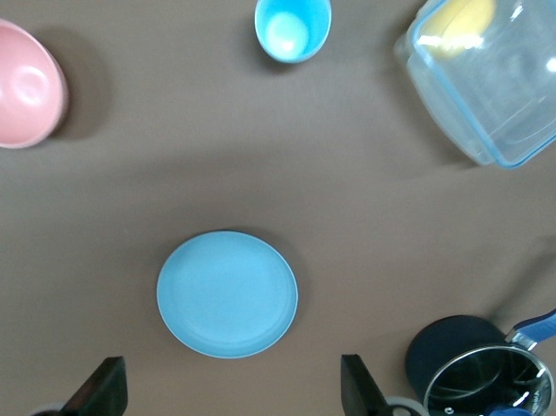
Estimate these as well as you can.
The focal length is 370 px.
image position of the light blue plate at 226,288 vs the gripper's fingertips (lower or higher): higher
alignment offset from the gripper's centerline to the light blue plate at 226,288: 0.034 m to the left, then 0.070 m down
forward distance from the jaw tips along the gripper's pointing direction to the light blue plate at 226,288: 0.363 m
